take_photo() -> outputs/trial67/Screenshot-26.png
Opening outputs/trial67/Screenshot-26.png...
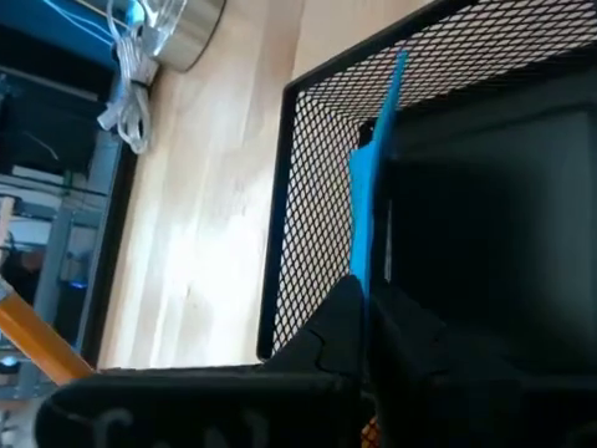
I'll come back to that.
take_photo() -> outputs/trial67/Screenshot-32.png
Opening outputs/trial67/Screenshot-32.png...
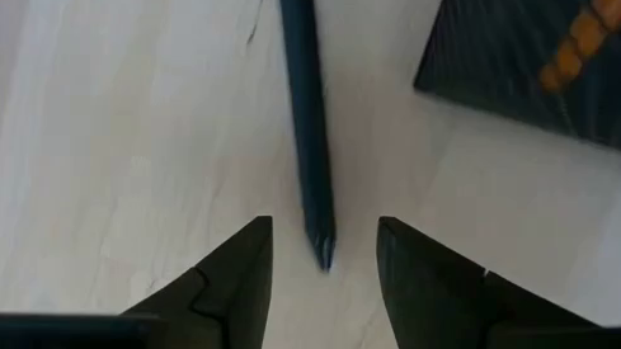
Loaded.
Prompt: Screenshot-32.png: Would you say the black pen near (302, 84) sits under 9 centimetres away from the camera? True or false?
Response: false

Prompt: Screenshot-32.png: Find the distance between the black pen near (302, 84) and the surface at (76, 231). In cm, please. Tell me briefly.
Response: approx 9.2 centimetres

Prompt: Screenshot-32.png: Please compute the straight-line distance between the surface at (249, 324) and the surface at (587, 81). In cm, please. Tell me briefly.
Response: ~10.5 centimetres

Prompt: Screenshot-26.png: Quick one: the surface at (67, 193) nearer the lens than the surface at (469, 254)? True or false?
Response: false

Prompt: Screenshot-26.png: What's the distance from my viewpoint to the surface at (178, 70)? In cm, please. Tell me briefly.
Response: About 39.6 centimetres from the camera.

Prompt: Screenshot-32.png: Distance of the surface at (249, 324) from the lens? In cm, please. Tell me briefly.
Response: Roughly 8.2 centimetres.

